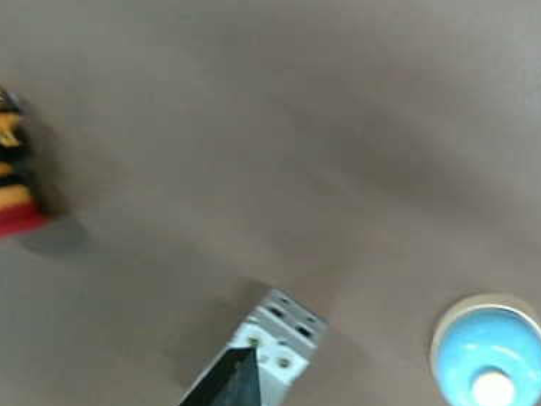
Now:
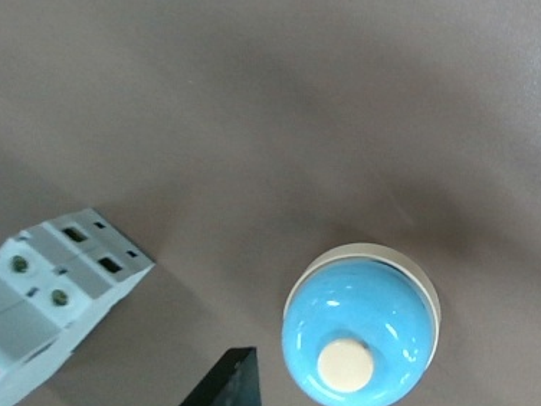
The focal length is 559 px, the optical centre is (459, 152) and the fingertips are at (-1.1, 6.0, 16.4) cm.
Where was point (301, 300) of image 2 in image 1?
[449, 345]
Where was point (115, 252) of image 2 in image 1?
[302, 321]
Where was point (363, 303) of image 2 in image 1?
[495, 342]
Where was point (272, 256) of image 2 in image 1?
[414, 311]
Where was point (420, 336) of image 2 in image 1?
[539, 360]
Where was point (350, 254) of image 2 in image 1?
[477, 305]
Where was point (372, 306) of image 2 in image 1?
[502, 344]
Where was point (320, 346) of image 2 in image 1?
[471, 378]
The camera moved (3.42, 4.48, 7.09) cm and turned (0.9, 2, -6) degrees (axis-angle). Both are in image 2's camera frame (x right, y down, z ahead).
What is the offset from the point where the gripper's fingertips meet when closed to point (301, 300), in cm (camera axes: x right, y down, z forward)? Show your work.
In image 1: (449, 345)
Lens distortion: small
Corrected for the turn = (449, 345) rotated by (-0.9, -2, 6) degrees = (409, 352)
Shift in x = 409 - 301 = 108 px
Pixels from centre = 409 - 459 = -50 px
Depth = (focal length * move right - pixels from centre * move ahead) / shift = (559 * 3.42 - (-50) * 7.09) / 108 = (1911.78 - (-354.5)) / 108 = 2266.28 / 108 = 21.0 cm
Right of the camera = (x - centre x) * depth / focal length = (301 - 459) * 21.0 / 559 = -5.9 cm
Down from the camera = (y - centre y) * depth / focal length = (300 - 152) * 21.0 / 559 = 5.6 cm
From the fingertips = (right, down, depth) - fingertips = (-5.9, 5.6, 21.0) - (-1.1, 6.0, 16.4) = (-4.8, -0.4, 4.6) cm
Would the fingertips close on that exact spot? no
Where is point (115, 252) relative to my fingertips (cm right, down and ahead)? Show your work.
In image 1: (302, 321)
Lens distortion: small
Corrected for the turn = (302, 321) rotated by (-0.9, -2, 6) degrees = (262, 314)
Shift in x = 262 - 115 = 147 px
Pixels from centre = 262 - 459 = -197 px
Depth = (focal length * move right - pixels from centre * move ahead) / shift = (559 * 3.42 - (-197) * 7.09) / 147 = (1911.78 - (-1396.73)) / 147 = 3308.51 / 147 = 22.5 cm
Right of the camera ≈ -14.0 cm
Down from the camera ≈ 4.1 cm
From the fingertips = (right, down, depth) - fingertips = (-14.0, 4.1, 22.5) - (-1.1, 6.0, 16.4) = (-12.9, -1.9, 6.1) cm
Would the fingertips close on that exact spot? no
